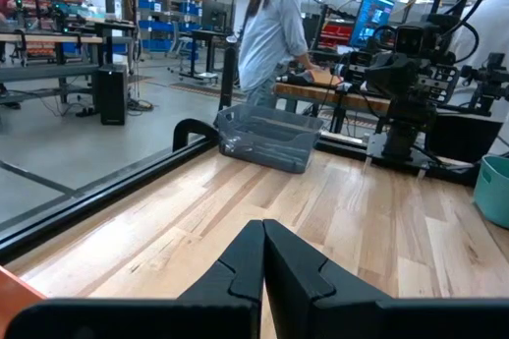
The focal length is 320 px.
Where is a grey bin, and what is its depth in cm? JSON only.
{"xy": [267, 124], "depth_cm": 76.0}
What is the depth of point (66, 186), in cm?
219.4
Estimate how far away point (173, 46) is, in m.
5.864
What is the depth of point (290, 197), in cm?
51.0
